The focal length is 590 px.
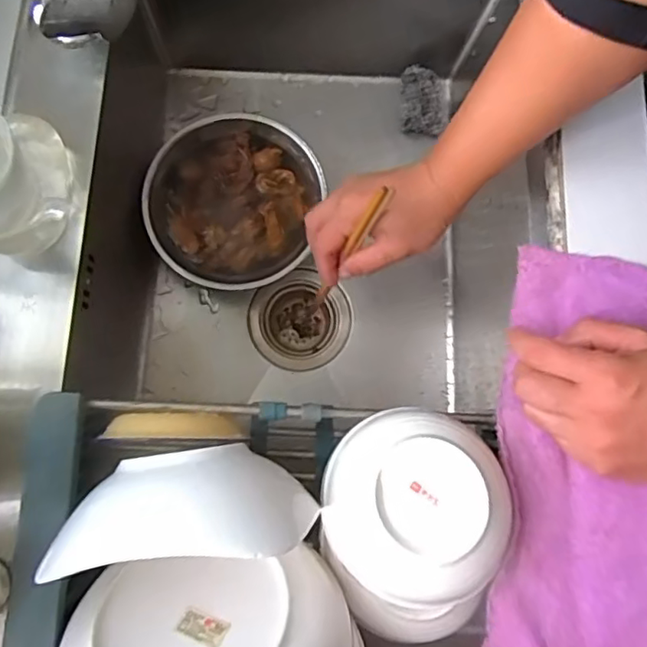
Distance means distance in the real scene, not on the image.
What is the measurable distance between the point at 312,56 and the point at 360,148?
119mm

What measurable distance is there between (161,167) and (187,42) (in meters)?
0.147

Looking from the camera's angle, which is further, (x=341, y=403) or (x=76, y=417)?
(x=341, y=403)

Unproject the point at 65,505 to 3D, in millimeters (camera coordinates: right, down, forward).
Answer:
(-183, 127, 418)

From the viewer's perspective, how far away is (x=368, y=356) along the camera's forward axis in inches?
25.16

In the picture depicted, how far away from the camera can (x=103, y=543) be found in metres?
0.344

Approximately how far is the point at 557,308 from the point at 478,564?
0.623 ft

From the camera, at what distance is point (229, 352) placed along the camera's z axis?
0.634 meters

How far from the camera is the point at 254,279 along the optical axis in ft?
1.918

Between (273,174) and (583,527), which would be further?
(273,174)

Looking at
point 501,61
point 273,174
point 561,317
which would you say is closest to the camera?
point 501,61

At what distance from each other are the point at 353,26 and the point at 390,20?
0.040 metres

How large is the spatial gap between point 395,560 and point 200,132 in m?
0.440

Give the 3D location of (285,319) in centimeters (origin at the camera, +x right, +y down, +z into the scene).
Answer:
(-4.6, -0.6, 69.2)

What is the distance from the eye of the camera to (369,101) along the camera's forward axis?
0.676m

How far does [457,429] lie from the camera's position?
0.415m

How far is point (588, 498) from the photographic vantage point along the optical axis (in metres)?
0.434

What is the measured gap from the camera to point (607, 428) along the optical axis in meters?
0.395

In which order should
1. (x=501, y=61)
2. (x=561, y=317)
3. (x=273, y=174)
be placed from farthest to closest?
1. (x=273, y=174)
2. (x=561, y=317)
3. (x=501, y=61)

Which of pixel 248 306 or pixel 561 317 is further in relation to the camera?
pixel 248 306

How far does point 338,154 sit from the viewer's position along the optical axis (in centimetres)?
68.2

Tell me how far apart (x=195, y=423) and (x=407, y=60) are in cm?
47.3

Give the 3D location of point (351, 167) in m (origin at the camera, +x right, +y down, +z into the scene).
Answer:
(0.032, -0.186, 0.685)
